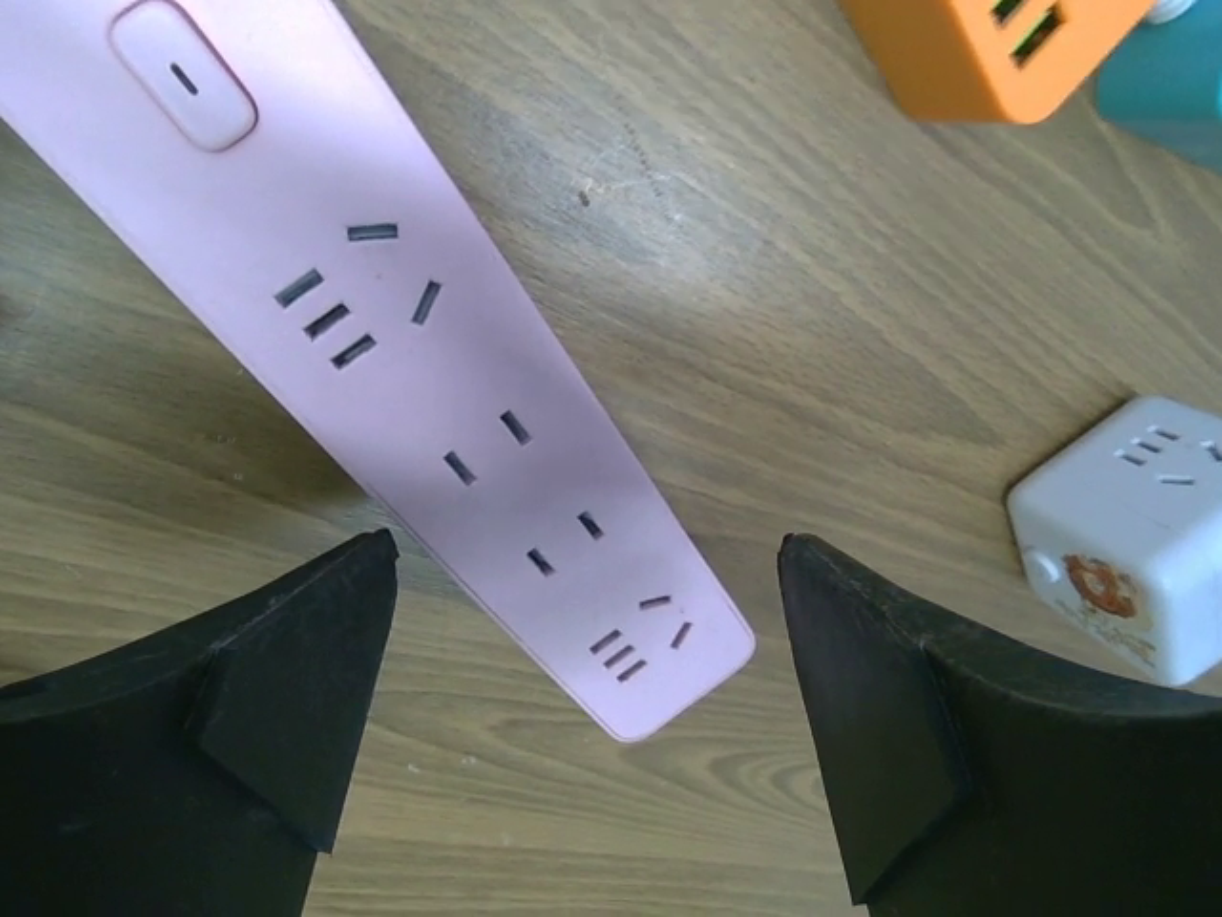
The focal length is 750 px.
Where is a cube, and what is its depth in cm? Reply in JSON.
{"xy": [1127, 535], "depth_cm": 20.2}
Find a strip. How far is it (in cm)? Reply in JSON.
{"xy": [440, 363], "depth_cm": 12.7}
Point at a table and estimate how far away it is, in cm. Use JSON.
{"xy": [802, 287], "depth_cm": 18.1}
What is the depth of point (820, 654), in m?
0.127
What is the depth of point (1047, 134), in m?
0.186
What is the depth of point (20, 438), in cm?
13.7
